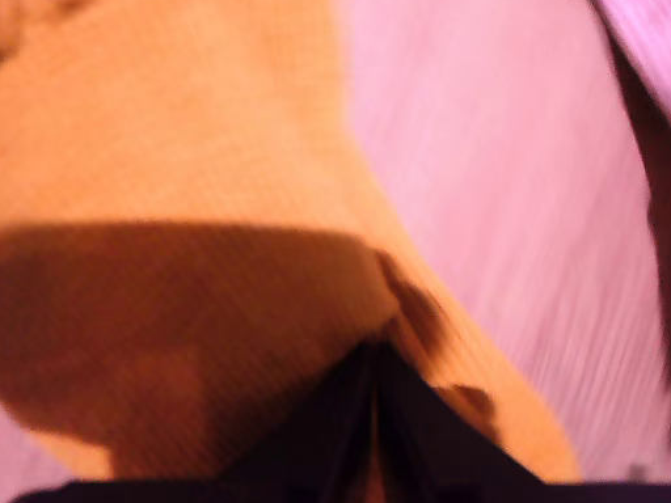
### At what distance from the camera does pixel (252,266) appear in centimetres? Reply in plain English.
The z-distance from the camera to pixel (252,266) is 10.9 cm.

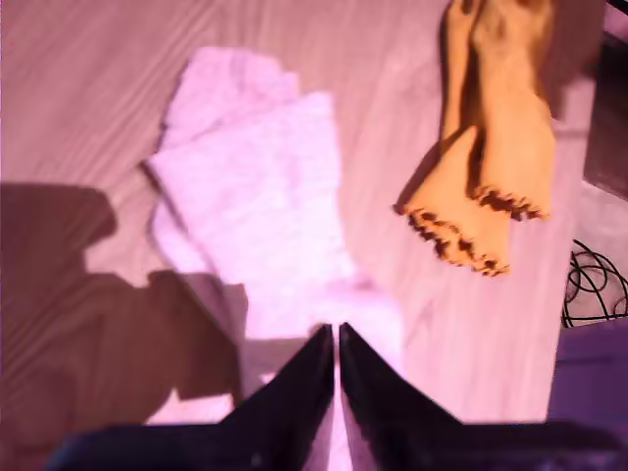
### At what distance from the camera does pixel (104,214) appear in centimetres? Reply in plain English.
The z-distance from the camera to pixel (104,214) is 23.7 cm.

